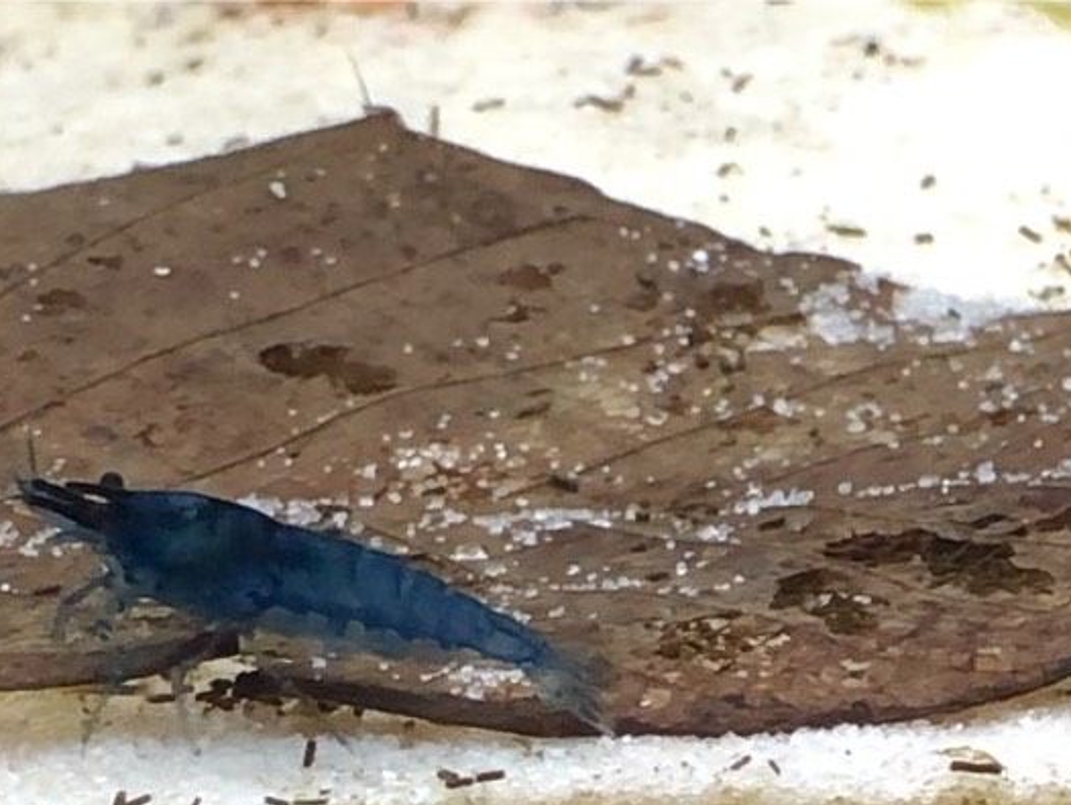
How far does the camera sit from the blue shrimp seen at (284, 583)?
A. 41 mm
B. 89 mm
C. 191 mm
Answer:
B
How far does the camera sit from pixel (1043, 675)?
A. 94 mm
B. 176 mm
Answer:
A
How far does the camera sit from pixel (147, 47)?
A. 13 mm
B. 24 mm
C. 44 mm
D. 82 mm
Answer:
D
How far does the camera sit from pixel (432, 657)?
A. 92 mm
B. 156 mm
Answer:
A
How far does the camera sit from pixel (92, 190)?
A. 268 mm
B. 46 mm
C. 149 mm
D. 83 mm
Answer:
D
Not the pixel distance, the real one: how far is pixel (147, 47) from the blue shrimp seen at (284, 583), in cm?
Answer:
2.1 cm
